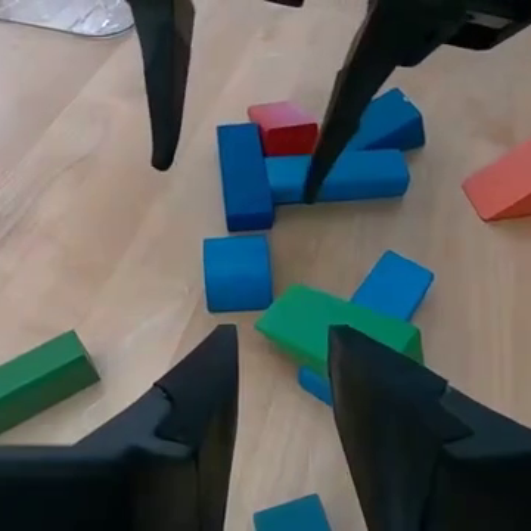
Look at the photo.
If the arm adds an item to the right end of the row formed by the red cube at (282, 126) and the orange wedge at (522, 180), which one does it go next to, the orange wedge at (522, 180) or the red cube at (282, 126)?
the orange wedge
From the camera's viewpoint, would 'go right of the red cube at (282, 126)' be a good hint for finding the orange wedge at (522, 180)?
yes
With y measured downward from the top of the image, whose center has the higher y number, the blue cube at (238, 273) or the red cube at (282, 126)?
the blue cube
